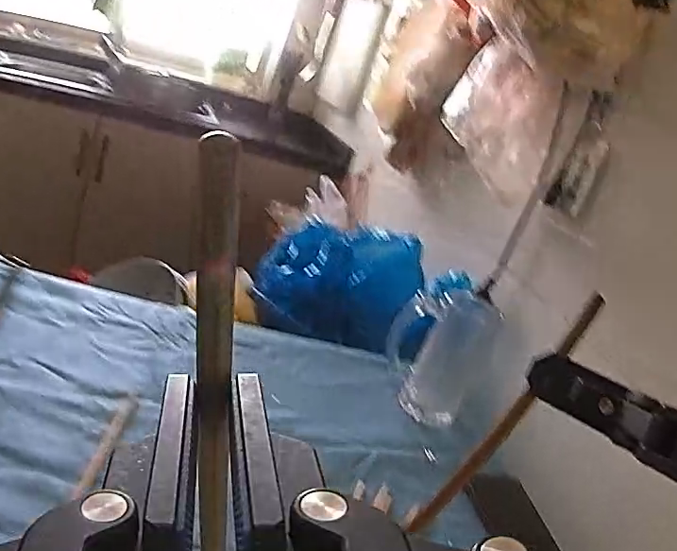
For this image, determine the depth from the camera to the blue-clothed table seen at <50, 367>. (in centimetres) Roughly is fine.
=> About 49 centimeters
